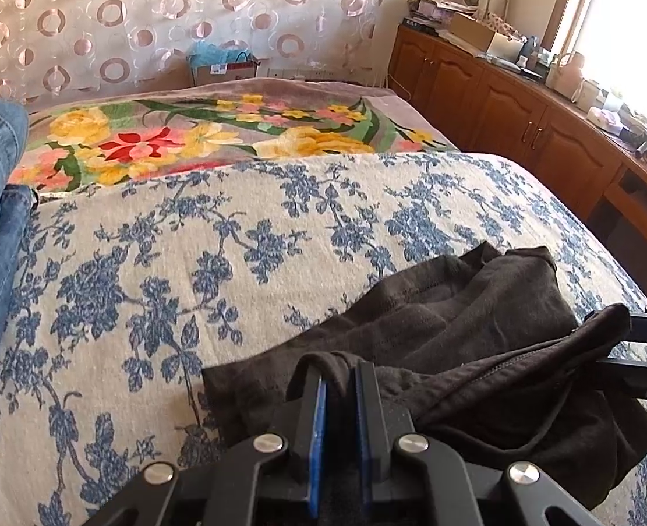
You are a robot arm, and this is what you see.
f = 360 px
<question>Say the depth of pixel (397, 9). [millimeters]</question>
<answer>1668 mm</answer>
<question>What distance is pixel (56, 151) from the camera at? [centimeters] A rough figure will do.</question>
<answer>72 cm</answer>
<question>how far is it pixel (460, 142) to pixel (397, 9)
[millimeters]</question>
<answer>926 mm</answer>
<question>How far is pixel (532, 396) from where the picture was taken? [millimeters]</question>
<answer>132 mm</answer>
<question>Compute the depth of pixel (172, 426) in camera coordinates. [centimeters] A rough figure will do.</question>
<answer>14 cm</answer>
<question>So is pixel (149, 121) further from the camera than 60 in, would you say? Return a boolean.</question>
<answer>false</answer>
